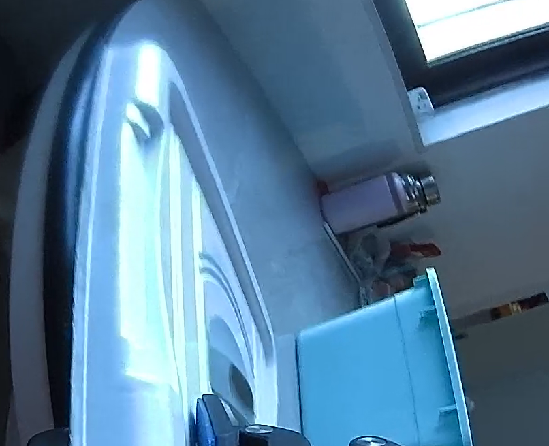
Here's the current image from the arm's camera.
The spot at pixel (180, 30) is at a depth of 55.3 cm.
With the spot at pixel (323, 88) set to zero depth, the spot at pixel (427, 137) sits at 15.0 cm.
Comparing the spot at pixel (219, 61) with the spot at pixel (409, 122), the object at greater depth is the spot at pixel (409, 122).
